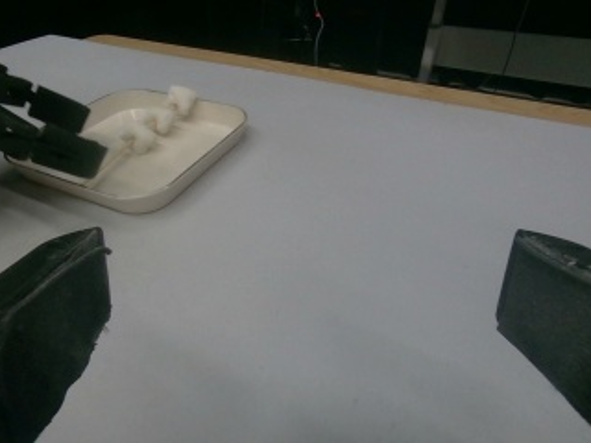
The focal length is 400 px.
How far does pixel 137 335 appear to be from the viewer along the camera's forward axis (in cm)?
18.6

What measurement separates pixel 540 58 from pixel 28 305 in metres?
1.805

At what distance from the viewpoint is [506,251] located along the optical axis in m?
0.239

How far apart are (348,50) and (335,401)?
5.983 feet

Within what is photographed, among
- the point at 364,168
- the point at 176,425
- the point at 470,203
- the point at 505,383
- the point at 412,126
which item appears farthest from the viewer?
the point at 412,126

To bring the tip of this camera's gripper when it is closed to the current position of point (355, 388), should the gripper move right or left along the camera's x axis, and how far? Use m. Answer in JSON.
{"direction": "right", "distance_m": 0.026}

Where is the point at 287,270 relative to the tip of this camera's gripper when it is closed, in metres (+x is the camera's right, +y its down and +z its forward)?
(-0.004, 0.020, 0.109)

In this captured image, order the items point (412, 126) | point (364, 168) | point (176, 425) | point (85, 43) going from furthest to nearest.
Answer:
point (85, 43), point (412, 126), point (364, 168), point (176, 425)

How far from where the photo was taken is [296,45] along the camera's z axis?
1.798 m

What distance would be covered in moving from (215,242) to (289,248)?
0.044m

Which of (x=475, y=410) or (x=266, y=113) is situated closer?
(x=475, y=410)

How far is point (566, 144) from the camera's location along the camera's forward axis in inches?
13.34

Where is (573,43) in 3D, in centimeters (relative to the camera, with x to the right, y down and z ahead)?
(93.8, -60.5, 143.8)

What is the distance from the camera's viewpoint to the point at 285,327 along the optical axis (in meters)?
0.193

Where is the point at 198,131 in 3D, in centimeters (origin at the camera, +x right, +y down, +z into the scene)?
(-8.5, -7.8, 34.4)

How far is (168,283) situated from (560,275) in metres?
0.181

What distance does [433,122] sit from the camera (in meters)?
0.369

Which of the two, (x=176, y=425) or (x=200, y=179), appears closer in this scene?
(x=176, y=425)

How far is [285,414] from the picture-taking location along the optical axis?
0.528ft

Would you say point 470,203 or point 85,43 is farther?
point 85,43

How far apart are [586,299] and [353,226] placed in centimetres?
18.4

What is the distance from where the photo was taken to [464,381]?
0.176 m

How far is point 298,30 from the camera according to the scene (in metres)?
1.777

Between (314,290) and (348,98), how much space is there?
0.848ft

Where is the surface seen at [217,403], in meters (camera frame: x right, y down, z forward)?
(-0.032, 0.075, 0.163)

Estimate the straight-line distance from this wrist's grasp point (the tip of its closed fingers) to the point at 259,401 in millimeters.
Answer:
87

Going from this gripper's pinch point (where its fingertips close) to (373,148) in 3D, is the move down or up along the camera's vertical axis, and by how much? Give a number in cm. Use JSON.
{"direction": "up", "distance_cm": 6.5}
